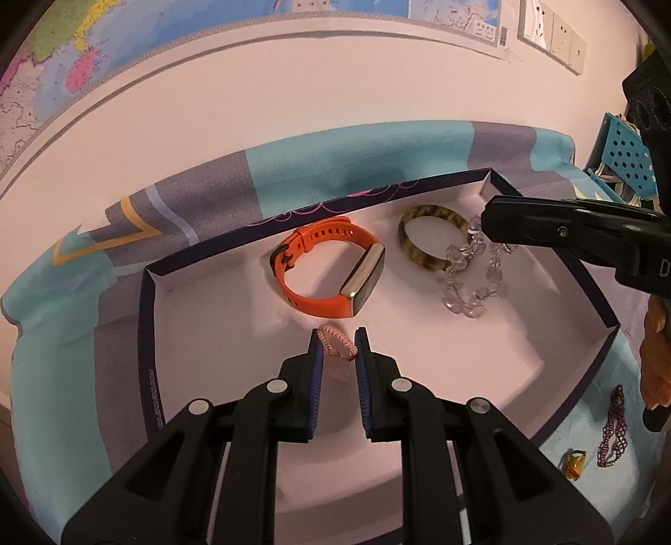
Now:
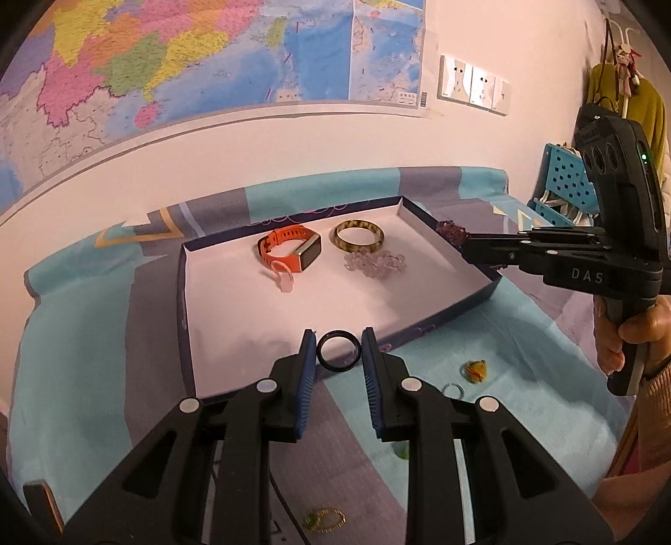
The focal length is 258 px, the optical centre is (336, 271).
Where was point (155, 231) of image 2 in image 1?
[120, 233]
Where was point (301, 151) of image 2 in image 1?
[337, 90]
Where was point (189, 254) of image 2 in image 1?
[159, 281]
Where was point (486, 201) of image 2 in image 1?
[565, 178]
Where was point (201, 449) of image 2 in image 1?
on the gripper
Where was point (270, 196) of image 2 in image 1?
[288, 162]
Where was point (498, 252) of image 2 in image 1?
moved
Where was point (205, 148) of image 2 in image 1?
[175, 97]
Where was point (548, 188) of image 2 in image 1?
[604, 161]
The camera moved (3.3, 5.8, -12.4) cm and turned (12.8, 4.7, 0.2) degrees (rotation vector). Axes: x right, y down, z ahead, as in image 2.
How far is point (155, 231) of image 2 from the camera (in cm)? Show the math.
In image 1: (120, 233)
Lens distortion: too large to triangulate
Depth by eye ≈ 28.3 cm
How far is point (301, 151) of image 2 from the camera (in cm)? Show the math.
In image 1: (337, 90)
Lens distortion: too large to triangulate
Depth by eye ≈ 33.6 cm
